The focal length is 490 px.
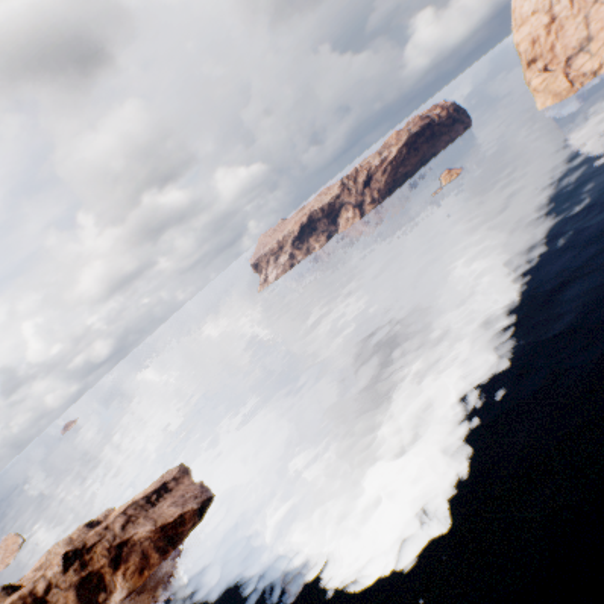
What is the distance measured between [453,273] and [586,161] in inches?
1087

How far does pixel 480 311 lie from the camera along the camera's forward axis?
64535 millimetres

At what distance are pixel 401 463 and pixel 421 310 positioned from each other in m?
34.2

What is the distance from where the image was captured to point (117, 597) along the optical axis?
61.4 m

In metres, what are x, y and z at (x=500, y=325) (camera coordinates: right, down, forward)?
(23.34, 3.24, 58.47)

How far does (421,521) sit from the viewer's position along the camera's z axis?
130 ft

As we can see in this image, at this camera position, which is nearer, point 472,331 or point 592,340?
point 592,340

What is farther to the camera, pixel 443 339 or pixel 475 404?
pixel 443 339

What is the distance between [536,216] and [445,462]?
49597 millimetres

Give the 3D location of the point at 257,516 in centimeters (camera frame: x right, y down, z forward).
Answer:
(-558, 2706, 5734)

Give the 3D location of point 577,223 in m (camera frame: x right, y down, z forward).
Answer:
(36.16, -9.60, 67.55)

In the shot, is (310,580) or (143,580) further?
(143,580)

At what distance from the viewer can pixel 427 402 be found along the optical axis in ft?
179

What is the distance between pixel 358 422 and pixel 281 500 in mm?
13755

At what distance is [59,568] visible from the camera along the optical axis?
62573mm

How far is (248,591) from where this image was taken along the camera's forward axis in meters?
46.2

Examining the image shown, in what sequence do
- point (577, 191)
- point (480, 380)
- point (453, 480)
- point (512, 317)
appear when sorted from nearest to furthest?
point (453, 480) < point (480, 380) < point (512, 317) < point (577, 191)

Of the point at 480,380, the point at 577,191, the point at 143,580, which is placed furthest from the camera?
the point at 577,191

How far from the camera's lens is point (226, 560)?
5342 centimetres

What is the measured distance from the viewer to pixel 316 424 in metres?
68.2

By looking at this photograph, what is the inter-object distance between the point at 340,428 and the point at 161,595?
3122 cm

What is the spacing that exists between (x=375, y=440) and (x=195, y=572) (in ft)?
91.7

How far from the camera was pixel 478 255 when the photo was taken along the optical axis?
80.8 meters
